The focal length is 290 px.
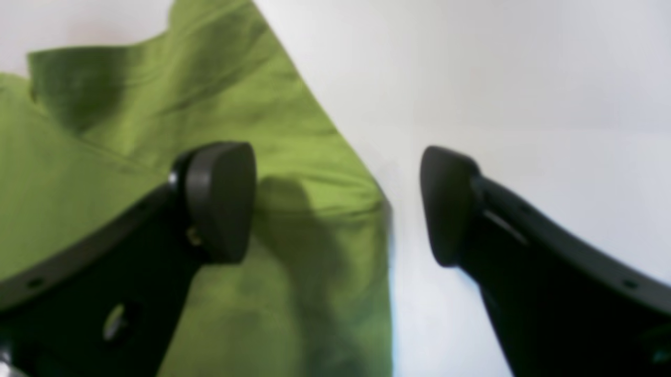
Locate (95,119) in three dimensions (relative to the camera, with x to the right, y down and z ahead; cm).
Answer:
(-12.7, -3.7, 15.0)

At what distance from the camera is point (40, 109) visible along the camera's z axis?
0.502 feet

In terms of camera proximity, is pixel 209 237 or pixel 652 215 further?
pixel 652 215

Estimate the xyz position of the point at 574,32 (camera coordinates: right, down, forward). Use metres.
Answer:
(0.101, -0.066, 0.120)

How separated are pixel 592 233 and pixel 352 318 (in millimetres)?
117

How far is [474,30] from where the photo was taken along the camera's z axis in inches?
4.90

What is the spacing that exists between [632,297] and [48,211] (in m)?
0.241

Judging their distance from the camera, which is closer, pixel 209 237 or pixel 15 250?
pixel 209 237

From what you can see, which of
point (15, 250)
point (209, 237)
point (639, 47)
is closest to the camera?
point (209, 237)

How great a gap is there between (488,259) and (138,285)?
3.21 inches

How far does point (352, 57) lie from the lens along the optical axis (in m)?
0.132

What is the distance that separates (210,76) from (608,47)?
0.177 metres

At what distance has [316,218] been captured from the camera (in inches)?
5.47

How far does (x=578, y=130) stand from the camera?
124 millimetres

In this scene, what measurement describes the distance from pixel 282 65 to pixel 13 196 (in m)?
0.176

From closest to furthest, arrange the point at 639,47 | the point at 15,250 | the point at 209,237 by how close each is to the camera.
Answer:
the point at 209,237 → the point at 639,47 → the point at 15,250

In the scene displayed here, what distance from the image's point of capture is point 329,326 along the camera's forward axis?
144 millimetres

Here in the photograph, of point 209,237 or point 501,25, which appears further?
point 501,25

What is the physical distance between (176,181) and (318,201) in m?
0.072

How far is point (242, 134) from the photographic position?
0.143 meters

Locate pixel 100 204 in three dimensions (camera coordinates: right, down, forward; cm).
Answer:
(-13.0, 0.9, 15.8)

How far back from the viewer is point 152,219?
0.216 feet

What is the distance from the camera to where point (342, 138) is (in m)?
0.136
